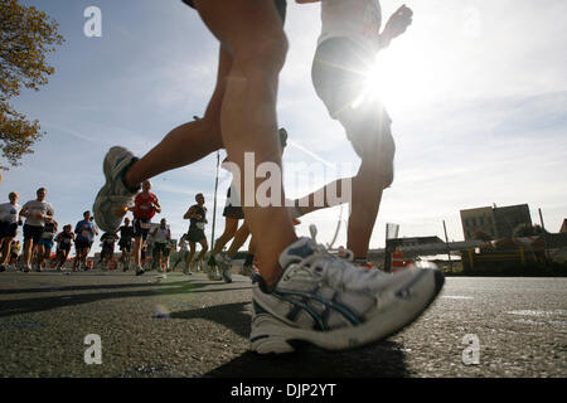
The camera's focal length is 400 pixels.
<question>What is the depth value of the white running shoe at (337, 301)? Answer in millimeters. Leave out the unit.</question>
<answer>541</answer>
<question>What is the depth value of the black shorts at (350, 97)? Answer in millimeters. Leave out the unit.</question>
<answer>1215</answer>
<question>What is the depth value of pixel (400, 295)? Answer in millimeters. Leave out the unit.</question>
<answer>496</answer>
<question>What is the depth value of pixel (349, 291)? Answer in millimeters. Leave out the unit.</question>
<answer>535</answer>
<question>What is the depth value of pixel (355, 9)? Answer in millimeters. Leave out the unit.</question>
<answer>1216</answer>
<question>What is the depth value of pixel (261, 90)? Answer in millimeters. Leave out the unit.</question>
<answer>665</answer>
